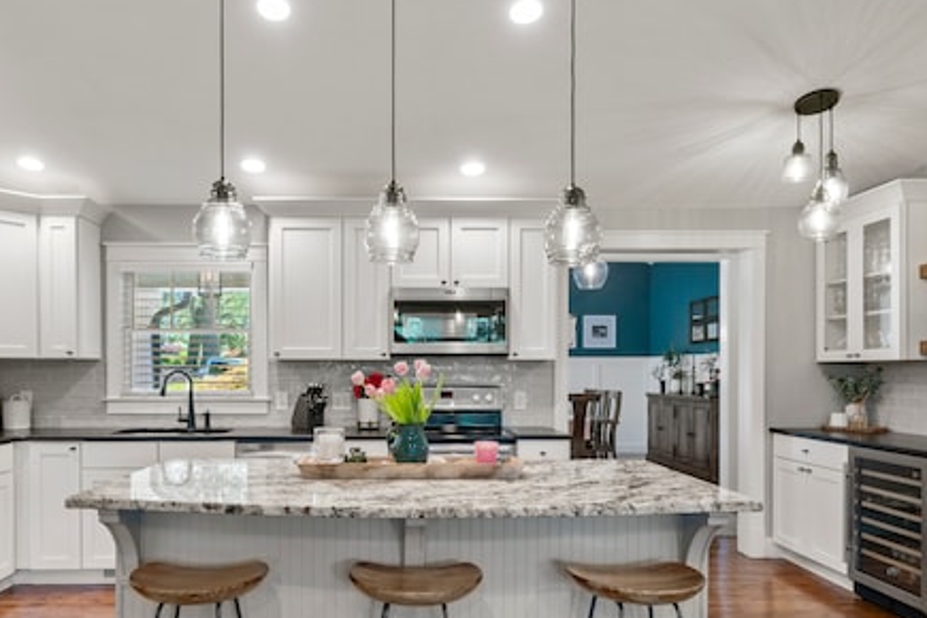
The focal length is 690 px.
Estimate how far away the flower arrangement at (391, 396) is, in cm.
272.7
